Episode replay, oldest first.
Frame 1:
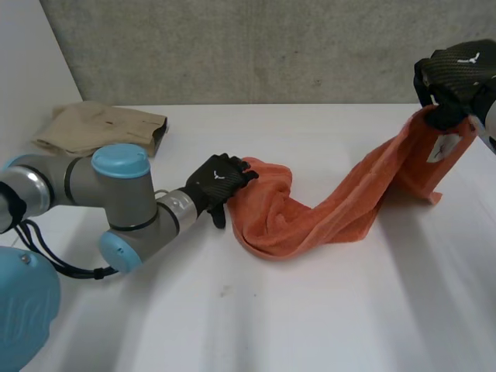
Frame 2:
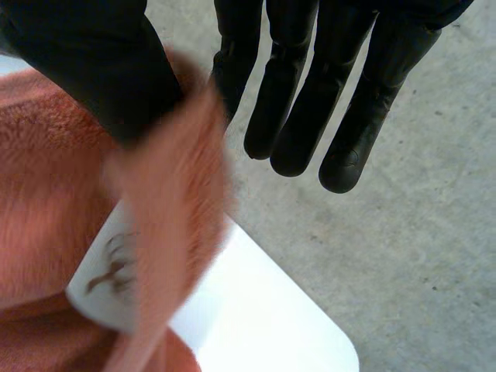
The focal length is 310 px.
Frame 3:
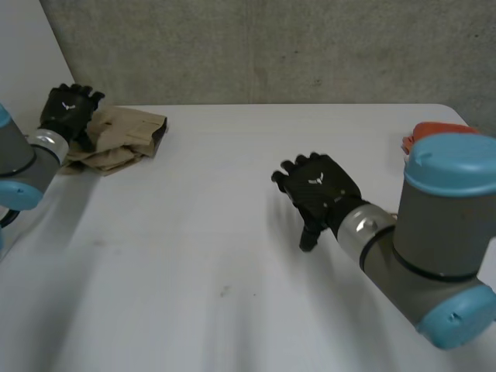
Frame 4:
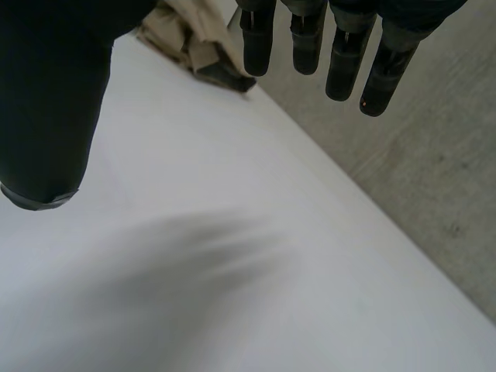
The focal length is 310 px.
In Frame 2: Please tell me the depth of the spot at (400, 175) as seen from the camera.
The spot at (400, 175) sits about 587 millimetres away.

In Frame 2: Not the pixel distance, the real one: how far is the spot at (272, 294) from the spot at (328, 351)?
That's roughly 149 millimetres.

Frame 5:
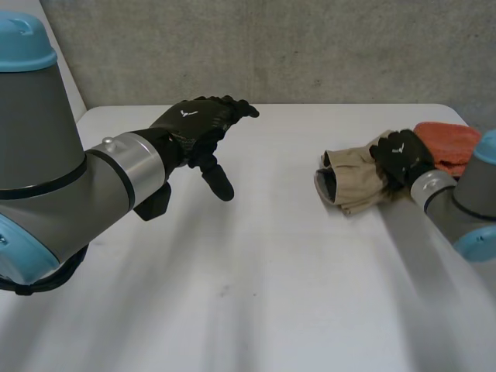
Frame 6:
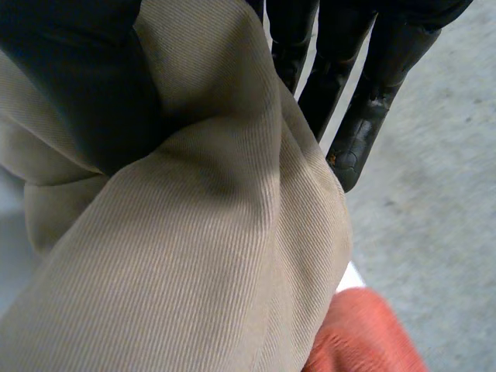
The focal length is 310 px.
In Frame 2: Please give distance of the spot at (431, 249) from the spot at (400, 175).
Somewhere around 157 millimetres.

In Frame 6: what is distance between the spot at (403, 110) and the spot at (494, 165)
I get 147 millimetres.

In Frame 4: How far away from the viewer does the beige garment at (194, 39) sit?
It's roughly 530 millimetres from the lens.

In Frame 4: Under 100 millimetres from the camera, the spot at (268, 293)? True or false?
False.

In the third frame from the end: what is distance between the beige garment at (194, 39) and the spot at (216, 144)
About 227 millimetres apart.

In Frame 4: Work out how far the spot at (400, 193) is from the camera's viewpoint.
Roughly 625 millimetres from the viewpoint.

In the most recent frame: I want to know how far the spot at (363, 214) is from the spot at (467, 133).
About 192 millimetres.

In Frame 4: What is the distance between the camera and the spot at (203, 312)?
I'd say 221 millimetres.

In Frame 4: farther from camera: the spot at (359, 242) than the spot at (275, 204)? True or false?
True.

